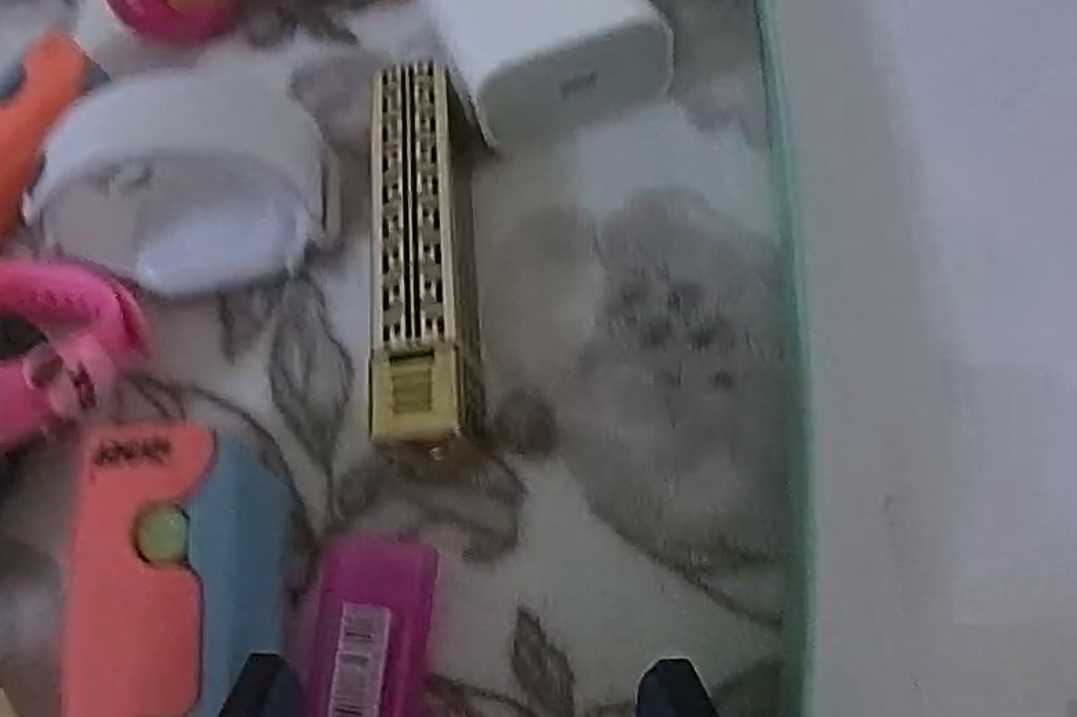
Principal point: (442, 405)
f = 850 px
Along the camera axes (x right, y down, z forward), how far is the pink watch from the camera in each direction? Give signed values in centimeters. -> -10.2, -2.6, 16.9
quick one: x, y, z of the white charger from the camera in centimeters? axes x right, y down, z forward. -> 1.6, -8.1, 14.9
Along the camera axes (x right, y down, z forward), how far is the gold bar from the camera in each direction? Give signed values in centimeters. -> -0.8, -3.6, 14.8
